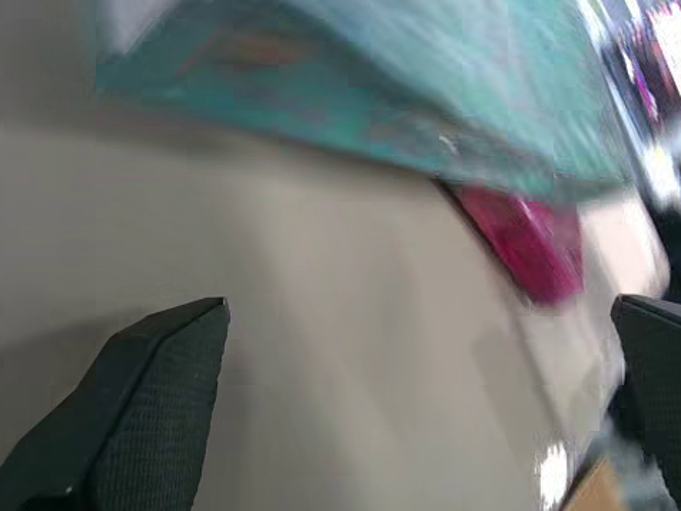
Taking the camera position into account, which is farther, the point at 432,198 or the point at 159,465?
the point at 432,198

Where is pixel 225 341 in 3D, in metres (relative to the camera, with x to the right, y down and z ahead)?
(-0.021, 0.016, 0.103)

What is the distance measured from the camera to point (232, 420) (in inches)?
3.85

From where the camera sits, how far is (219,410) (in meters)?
0.097

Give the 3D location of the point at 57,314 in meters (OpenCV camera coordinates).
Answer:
(-0.040, 0.008, 0.082)

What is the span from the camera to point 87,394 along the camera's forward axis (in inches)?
2.64

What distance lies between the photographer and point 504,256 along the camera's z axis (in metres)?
0.235

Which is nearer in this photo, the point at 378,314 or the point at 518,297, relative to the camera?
the point at 378,314

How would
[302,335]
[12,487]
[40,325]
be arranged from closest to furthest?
1. [12,487]
2. [40,325]
3. [302,335]

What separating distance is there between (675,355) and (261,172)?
86mm

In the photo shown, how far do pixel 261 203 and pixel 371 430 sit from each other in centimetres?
5.6

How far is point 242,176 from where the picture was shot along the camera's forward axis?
119mm

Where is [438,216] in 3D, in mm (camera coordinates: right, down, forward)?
(35, -14, 201)

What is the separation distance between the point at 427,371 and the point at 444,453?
2.2cm

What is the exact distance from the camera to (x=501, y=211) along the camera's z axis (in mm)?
222

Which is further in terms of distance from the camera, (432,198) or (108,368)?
(432,198)

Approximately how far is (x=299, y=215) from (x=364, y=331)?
0.104 ft

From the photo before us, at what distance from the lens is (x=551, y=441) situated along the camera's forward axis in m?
0.205

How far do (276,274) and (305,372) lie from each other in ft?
0.070

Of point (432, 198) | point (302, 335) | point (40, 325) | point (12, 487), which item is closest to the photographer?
point (12, 487)

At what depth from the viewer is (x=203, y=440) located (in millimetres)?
88

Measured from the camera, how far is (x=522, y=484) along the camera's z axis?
0.175m

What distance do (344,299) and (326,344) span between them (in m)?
0.014
